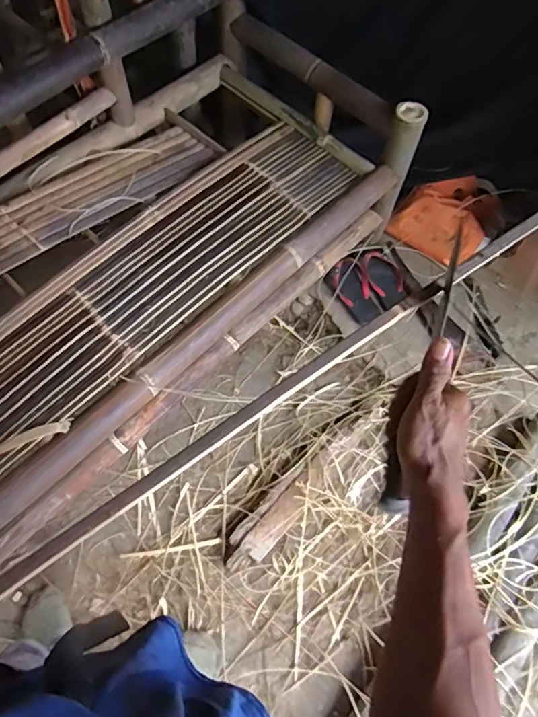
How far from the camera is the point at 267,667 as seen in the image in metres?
1.126

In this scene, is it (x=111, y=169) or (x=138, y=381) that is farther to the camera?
(x=111, y=169)

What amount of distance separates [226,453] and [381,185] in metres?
0.775

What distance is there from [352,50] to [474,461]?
1.307 metres

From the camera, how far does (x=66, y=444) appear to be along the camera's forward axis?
1043mm

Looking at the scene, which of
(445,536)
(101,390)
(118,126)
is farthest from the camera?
(118,126)

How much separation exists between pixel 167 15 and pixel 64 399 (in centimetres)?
91.4

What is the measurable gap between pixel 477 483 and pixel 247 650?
2.151ft

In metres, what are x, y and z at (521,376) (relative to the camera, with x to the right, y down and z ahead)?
(0.674, 0.049, 1.391)

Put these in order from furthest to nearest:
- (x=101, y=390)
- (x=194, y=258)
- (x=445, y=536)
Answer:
(x=194, y=258)
(x=101, y=390)
(x=445, y=536)

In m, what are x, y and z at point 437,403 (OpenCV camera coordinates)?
(0.140, 0.038, 0.434)

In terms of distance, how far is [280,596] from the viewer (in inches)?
46.71

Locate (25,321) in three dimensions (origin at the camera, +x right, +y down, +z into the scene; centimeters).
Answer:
(-52.4, -8.0, 112.0)

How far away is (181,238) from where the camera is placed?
3.981ft

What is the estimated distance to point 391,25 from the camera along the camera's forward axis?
1.551 metres

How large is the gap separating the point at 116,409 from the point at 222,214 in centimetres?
52.1

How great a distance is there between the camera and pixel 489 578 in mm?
1121

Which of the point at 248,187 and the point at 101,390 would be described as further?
the point at 248,187

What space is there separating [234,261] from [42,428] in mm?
541

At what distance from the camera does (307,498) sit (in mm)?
1253

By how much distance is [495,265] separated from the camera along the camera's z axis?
1494 mm

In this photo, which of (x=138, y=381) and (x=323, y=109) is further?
(x=323, y=109)

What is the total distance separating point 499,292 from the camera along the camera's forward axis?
57.96 inches
